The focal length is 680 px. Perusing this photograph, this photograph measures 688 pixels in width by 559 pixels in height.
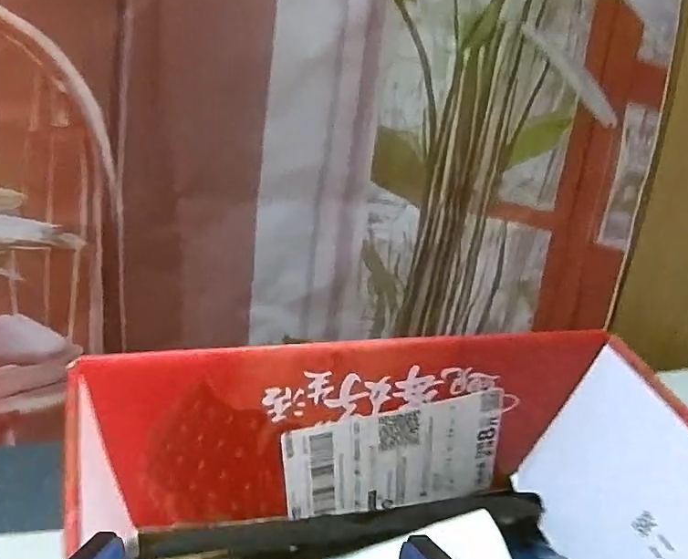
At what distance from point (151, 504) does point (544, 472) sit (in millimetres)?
233

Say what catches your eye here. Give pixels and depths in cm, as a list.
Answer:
- red cardboard box (181, 427): 32.6 cm
- black strap (235, 554): 29.1 cm

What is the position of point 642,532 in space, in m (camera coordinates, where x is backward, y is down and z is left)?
(-0.322, 0.127, -0.163)

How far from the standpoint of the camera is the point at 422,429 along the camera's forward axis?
0.373 meters

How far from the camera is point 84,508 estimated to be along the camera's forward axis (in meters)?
0.224

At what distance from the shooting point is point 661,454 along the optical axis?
0.332m

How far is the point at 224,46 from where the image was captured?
18.68 inches

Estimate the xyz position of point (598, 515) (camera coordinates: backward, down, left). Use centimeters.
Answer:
(-35.0, 12.7, -14.6)

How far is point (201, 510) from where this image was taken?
352mm

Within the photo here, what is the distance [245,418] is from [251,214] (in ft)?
0.812

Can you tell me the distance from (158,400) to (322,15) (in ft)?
1.044

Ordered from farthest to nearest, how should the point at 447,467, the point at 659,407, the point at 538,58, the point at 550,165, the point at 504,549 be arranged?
the point at 550,165 > the point at 538,58 > the point at 447,467 > the point at 659,407 > the point at 504,549

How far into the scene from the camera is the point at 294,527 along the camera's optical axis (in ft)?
1.003

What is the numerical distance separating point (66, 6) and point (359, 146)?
0.252m

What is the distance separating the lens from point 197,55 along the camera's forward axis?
18.56 inches

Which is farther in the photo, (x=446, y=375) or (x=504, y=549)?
(x=446, y=375)

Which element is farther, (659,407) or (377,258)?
(377,258)

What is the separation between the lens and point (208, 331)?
588mm
